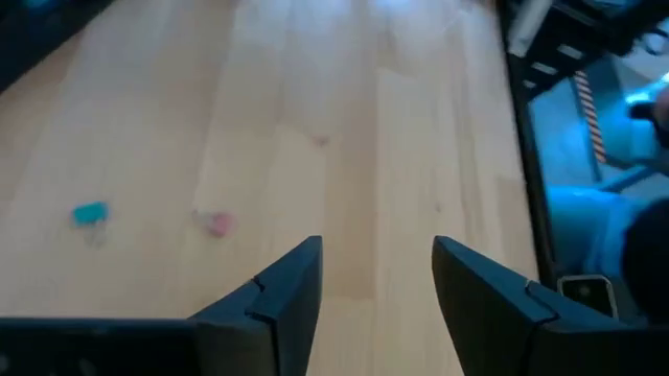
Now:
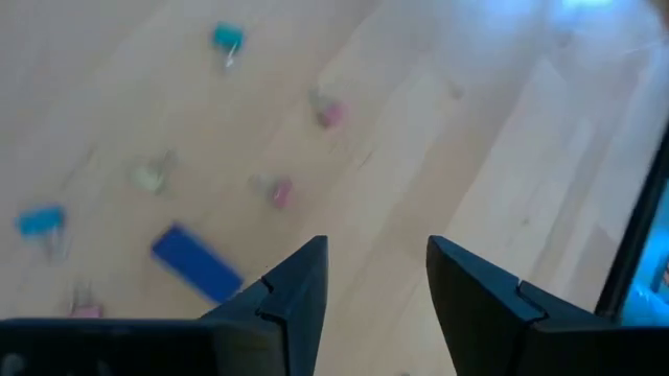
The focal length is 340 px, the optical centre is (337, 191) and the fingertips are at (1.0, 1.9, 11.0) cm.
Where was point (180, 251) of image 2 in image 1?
out of view
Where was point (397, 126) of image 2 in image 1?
[285, 199]
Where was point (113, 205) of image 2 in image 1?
out of view
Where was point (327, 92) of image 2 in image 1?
[207, 208]
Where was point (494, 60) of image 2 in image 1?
[339, 90]
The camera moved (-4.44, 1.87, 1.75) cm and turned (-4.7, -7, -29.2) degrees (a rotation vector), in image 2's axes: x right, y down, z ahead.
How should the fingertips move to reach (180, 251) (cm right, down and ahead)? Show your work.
Same point in image 1: out of view, so can't triangulate
Depth by eye: about 17.9 cm
Right of the camera = (x - centre x) * depth / focal length = (180 - 337) * 17.9 / 340 = -8.3 cm
Down from the camera = (y - centre y) * depth / focal length = (251 - 191) * 17.9 / 340 = 3.2 cm
Offset = (right, down, depth) - fingertips = (-8.3, 3.2, 17.9) - (1.0, 1.9, 11.0) = (-9.3, 1.3, 6.9) cm
Between the fingers? no
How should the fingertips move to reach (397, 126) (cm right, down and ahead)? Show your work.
Same point in image 1: (285, 199)
Lens distortion: small
Without the rotation = (285, 199) rotated by (4.7, 7, 29.2) degrees = (335, 156)
Shift in x = 335 - 397 = -62 px
Pixels from centre = 335 - 337 = -2 px
Depth = (focal length * move right - pixels from centre * move ahead) / shift = (340 * (-4.44) - (-2) * 1.75) / (-62) = (-1509.6 - (-3.5)) / (-62) = -1506.1 / (-62) = 24.3 cm
Right of the camera = (x - centre x) * depth / focal length = (397 - 337) * 24.3 / 340 = 4.3 cm
Down from the camera = (y - centre y) * depth / focal length = (126 - 191) * 24.3 / 340 = -4.6 cm
Offset = (right, down, depth) - fingertips = (4.3, -4.6, 24.3) - (1.0, 1.9, 11.0) = (3.3, -6.5, 13.3) cm
Between the fingers? no
